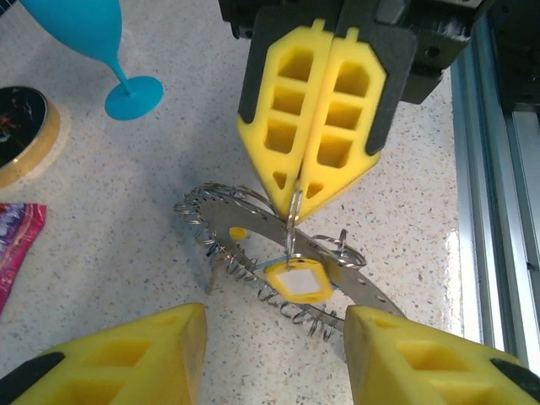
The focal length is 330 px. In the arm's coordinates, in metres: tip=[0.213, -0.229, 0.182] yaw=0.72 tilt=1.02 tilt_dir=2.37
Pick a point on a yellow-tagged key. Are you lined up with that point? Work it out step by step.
Yellow-tagged key: pixel (297, 281)
Going straight down, the gripper lands at: (306, 370)
Offset right in the image ≈ 0.005 m (measured parallel to the ground, though from here the point appears left of the landing spot)
Offset up in the image ≈ 0.022 m
Image right, in the arm's axes = (cos(yaw), sin(yaw)) = (cos(0.72), sin(0.72)) = (0.752, 0.659)
Image up, in the arm's axes = (-sin(yaw), cos(yaw)) = (-0.659, 0.752)
Move = offset right · image right + offset up · image up = 0.005 · (0.752, 0.659) + 0.022 · (-0.659, 0.752) = (-0.011, 0.020) m
Goal = tip + move = (0.213, -0.229) + (-0.011, 0.020) = (0.202, -0.209) m
Length of the move = √((-0.011)² + 0.020²) = 0.023 m
Lined up (within 0.02 m)? 0.023 ≥ 0.02, so no
